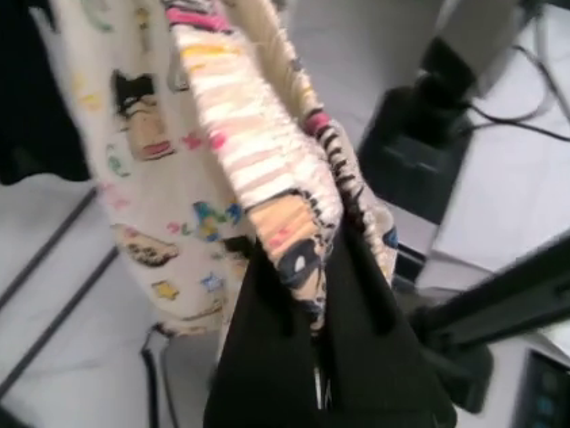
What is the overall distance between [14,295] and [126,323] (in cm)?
28.7

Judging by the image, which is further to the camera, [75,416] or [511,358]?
[75,416]

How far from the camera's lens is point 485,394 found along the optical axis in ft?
1.560

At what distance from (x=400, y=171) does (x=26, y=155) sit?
2.074 feet

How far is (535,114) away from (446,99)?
1003 millimetres

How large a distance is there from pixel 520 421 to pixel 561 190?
40.24 inches

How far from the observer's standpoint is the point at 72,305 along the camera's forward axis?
3.309 feet

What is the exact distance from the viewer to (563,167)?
1334 mm

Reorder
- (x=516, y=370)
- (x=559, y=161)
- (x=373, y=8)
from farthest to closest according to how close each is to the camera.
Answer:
(x=373, y=8) > (x=559, y=161) > (x=516, y=370)

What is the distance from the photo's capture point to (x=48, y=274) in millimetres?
1041

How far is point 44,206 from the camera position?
3.707ft

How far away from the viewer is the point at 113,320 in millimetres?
1000

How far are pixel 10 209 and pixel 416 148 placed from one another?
3.383 feet

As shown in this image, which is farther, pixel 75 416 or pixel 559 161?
pixel 559 161

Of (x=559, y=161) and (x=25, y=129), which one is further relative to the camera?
(x=559, y=161)

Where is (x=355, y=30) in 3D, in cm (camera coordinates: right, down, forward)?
(23.9, -62.6, 150.1)

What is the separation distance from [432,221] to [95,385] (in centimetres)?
77.8

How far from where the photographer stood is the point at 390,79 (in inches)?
55.64

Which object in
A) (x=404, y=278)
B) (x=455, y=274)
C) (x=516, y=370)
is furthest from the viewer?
(x=455, y=274)

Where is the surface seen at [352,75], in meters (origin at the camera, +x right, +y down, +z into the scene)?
(0.214, -0.442, 1.403)

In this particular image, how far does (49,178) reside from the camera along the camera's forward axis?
1173 mm

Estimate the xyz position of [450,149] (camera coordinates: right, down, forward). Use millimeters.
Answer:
(255, -100, 692)

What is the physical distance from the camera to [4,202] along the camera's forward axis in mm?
1130
